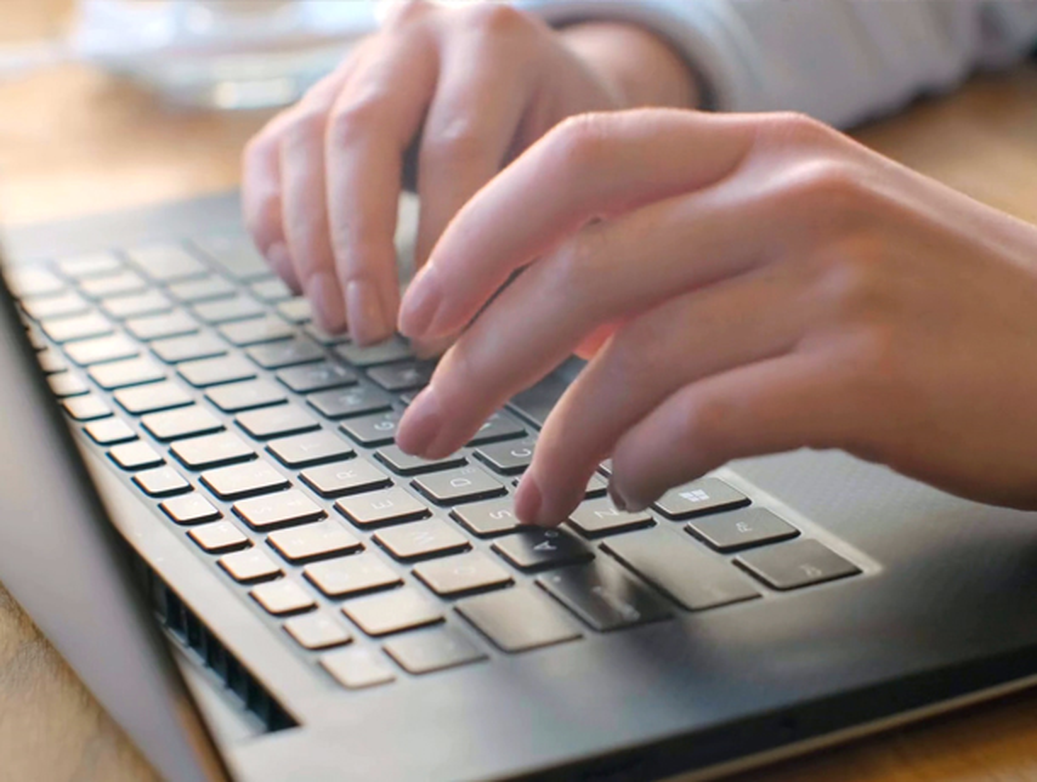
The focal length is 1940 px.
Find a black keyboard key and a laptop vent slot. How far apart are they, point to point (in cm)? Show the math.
Black keyboard key: at (680, 570), depth ≈ 35.6 cm
Laptop vent slot: at (209, 651), depth ≈ 34.0 cm
Gap across the image ≈ 8.5 cm
Depth gap = 35.6 − 34.0 = 1.6 cm
Distance = √(gap across the image² + depth gap²) = √(8.5² + 1.6²) = 8.6 cm
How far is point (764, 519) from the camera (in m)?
0.375
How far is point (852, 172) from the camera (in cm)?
37.6
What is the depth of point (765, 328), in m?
0.363
